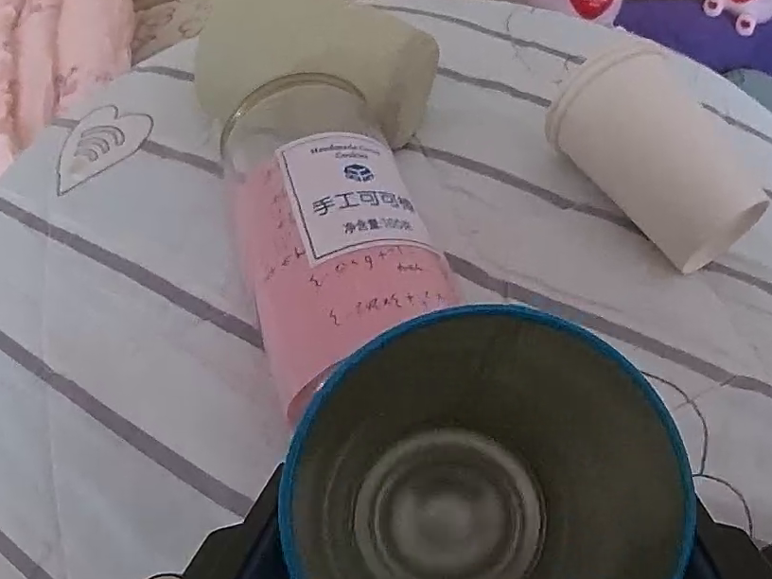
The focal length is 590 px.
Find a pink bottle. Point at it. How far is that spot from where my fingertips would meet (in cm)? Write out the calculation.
Where the fingertips would meet: pixel (472, 473), depth ≈ 13.1 cm
Pink bottle: pixel (342, 259), depth ≈ 16.2 cm
Ahead = object depth - fingertip depth = 16.2 - 13.1 = 3.1 cm
Right of the fingertips ≈ -3.7 cm
Down from the fingertips ≈ -5.2 cm
Total distance = sqrt(ahead^2 + right^2 + down^2) = sqrt(3.1^2 + (-3.7)^2 + (-5.2)^2) = 7.1 cm
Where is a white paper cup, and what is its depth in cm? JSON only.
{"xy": [625, 118], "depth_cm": 22.9}
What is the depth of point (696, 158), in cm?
22.0
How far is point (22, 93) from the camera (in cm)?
59.9
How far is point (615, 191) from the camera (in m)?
0.25
